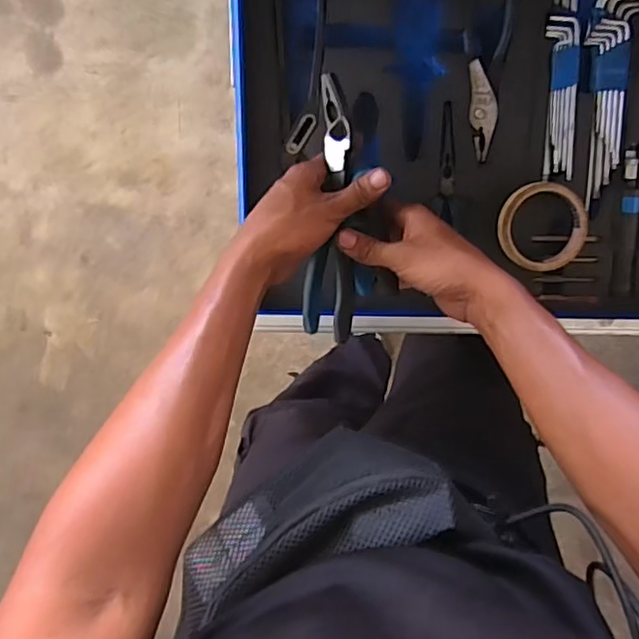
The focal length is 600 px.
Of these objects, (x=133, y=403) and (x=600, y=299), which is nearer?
(x=133, y=403)

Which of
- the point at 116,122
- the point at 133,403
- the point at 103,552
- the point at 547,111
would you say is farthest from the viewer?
the point at 116,122

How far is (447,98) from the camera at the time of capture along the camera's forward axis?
1.970ft

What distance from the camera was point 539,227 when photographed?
615mm

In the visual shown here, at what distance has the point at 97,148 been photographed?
1.346m

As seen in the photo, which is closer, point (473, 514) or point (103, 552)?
point (103, 552)

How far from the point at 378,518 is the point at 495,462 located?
18.3 centimetres

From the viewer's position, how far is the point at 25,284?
4.654 ft

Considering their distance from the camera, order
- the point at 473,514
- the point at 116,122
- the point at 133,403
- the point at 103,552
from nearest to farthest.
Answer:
the point at 103,552 < the point at 133,403 < the point at 473,514 < the point at 116,122

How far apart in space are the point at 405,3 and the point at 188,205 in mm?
868

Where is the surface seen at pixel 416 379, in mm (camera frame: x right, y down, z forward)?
(114, 69, 675)

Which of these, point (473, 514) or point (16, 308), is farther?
point (16, 308)

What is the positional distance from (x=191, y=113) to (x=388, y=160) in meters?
0.835

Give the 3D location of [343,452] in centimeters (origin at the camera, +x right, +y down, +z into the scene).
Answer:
(2.1, 10.2, 46.2)

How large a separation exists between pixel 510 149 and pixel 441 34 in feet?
0.441

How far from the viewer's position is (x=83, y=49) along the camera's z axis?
4.356 feet

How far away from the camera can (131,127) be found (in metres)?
1.352

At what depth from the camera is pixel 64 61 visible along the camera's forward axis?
52.34 inches

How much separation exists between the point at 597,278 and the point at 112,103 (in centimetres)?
111.1

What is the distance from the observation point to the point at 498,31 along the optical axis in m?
0.580

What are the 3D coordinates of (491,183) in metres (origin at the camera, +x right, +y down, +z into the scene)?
(0.185, -0.144, 0.610)

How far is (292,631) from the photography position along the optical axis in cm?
33.6

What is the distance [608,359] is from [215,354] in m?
1.244
